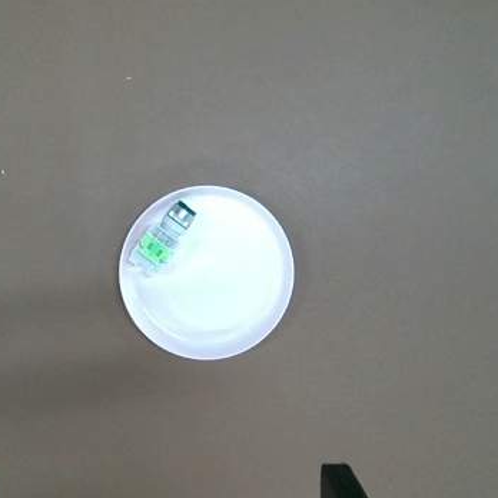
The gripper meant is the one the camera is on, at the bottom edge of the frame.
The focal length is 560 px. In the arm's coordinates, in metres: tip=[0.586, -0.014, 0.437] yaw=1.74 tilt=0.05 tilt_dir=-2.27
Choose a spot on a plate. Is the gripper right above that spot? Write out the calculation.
Plate: pixel (218, 296)
Spot straight below the gripper: (193, 296)
Gap right in the image: about 0.026 m
Gap up in the image: about -0.001 m
Image right, in the arm's axes = (cos(yaw), sin(yaw)) = (cos(1.74), sin(1.74)) = (-0.168, 0.986)
Image up, in the arm's axes = (-sin(yaw), cos(yaw)) = (-0.986, -0.168)
Move = gap right * image right + gap up * image up = 0.026 * (-0.168, 0.986) + (-0.001) * (-0.986, -0.168) = (-0.003, 0.026) m
Goal = tip + move = (0.586, -0.014) + (-0.003, 0.026) = (0.583, 0.012) m
Length of the move = sqrt((-0.003)^2 + 0.026^2) = 0.026 m
Lined up (within 0.02 m)? 0.026 >= 0.02, so no
